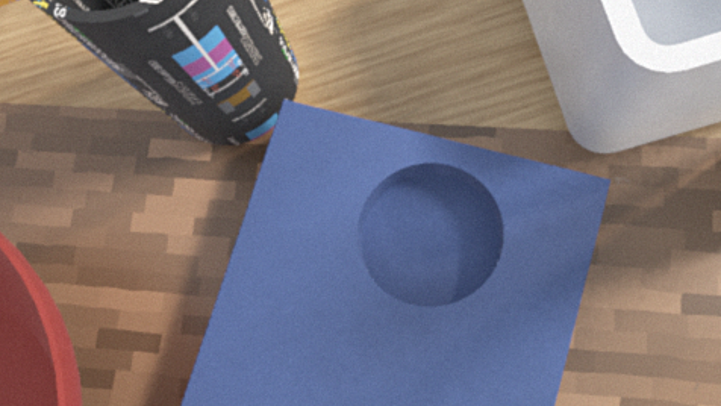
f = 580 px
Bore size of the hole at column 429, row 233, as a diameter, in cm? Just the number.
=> 5.3
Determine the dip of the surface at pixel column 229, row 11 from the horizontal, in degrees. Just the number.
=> 90
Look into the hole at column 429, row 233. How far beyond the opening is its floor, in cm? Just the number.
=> 1.4
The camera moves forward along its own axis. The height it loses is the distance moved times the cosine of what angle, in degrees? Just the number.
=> 17
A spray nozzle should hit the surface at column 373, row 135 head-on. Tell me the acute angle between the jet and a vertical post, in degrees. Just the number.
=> 0
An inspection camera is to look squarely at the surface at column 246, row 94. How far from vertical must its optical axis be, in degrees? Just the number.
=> 89
